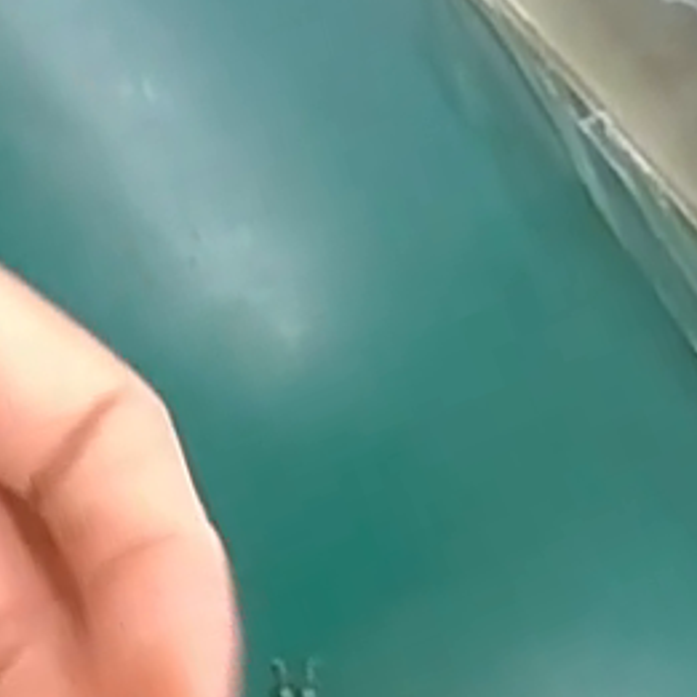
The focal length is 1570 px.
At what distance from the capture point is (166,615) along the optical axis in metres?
0.164

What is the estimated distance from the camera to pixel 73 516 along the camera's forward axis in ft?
0.562

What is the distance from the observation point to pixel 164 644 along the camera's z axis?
0.161 metres

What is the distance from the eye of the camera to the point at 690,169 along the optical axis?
11.39 inches

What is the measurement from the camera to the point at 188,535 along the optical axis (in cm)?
16.9

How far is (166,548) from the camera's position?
16.8cm

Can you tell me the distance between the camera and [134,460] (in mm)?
173

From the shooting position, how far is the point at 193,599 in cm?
16.5

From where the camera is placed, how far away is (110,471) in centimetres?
17.1
